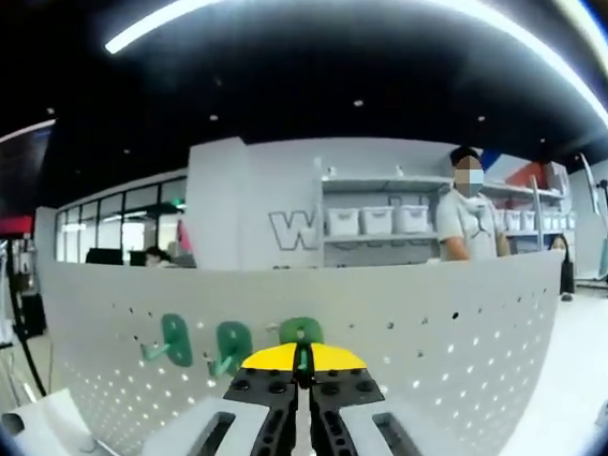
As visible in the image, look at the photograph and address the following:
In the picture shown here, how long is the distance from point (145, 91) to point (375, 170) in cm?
285.8

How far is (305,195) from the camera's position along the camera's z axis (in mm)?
2729

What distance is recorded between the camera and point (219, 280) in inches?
5.53

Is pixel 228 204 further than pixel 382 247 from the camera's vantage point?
Yes

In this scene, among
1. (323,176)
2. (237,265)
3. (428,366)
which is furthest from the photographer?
(237,265)

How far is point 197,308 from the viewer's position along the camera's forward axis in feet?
0.458

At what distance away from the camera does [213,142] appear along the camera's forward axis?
2.758 metres

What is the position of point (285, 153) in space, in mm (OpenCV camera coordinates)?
(-233, -953, 2816)

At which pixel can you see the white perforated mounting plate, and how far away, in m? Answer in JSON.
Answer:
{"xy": [428, 338], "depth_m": 0.126}

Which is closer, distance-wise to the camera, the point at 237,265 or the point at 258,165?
the point at 237,265

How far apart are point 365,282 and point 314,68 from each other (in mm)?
2215

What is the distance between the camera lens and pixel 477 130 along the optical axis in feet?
7.245

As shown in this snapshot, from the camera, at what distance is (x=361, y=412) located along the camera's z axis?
0.159ft

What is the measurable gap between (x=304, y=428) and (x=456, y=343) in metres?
0.132

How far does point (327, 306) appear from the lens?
134mm

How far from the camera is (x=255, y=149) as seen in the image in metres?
2.865

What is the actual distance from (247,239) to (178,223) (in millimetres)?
879

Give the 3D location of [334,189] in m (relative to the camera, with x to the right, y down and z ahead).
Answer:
(0.311, -0.402, 2.333)

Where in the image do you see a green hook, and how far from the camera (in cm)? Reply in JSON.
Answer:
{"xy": [301, 332], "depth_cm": 11.7}

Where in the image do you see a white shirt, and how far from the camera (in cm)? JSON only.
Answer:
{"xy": [466, 219], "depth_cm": 98.8}
